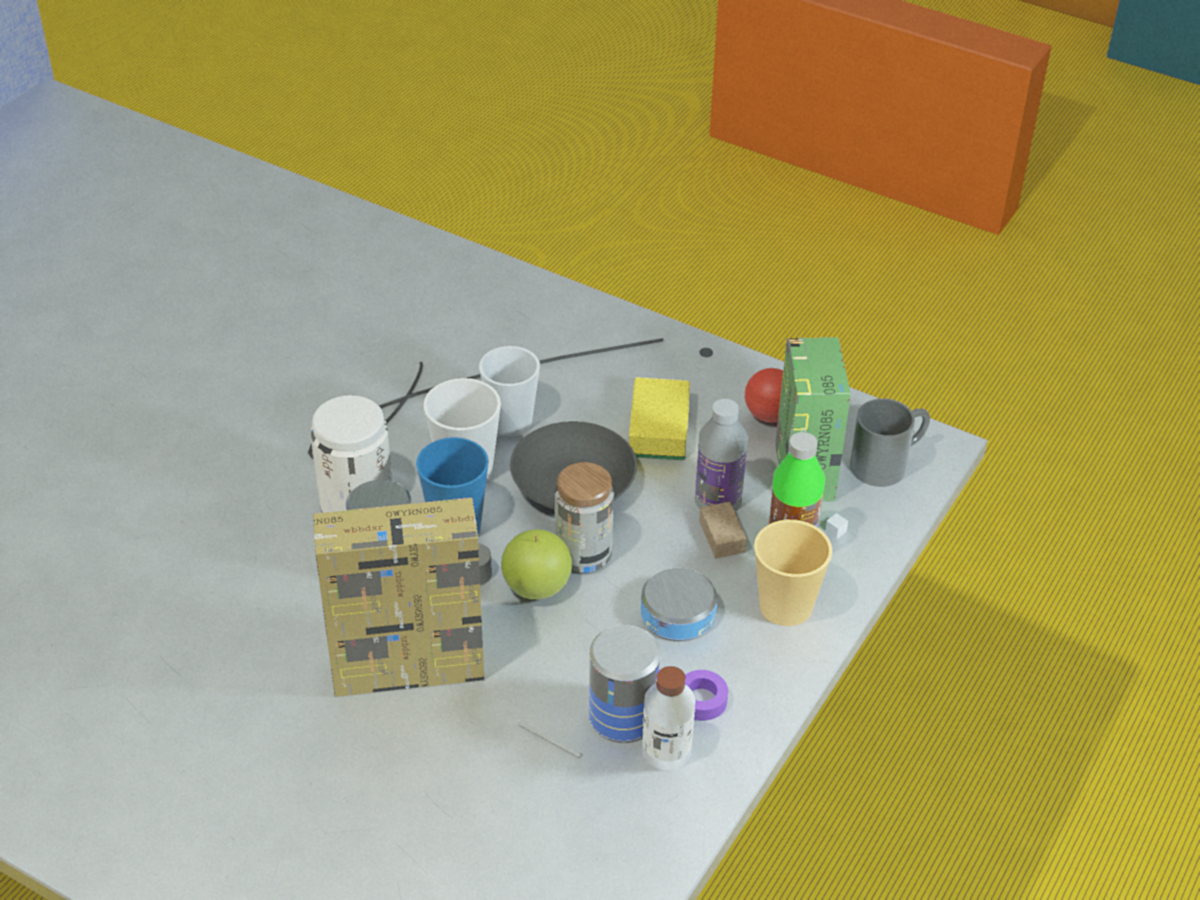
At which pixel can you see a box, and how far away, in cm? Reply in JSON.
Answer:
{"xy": [401, 596], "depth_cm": 191.8}

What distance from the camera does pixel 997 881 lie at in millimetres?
2851

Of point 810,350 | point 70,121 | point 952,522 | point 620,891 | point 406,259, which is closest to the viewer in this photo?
point 620,891

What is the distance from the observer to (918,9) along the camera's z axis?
390.8 cm

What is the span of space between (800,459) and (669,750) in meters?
0.360

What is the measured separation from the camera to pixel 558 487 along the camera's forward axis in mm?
2080

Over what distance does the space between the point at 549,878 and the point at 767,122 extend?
2639 millimetres

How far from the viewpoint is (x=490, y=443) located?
2.201 m

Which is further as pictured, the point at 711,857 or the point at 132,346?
the point at 132,346

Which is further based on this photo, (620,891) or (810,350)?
(810,350)

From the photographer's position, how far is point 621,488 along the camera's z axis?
2223 mm

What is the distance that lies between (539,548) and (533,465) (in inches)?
8.17

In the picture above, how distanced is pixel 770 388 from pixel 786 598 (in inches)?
13.37

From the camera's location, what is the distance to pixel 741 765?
1954mm

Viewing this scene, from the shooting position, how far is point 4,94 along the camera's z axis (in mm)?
2821

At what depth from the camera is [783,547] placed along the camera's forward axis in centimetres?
209.8

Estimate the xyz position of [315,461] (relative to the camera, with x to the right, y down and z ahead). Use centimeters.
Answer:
(-32.9, 1.3, 214.7)

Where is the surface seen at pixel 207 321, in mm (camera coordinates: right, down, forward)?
(-522, -171, 2467)

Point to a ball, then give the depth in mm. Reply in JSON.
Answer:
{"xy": [764, 394], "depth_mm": 2293}
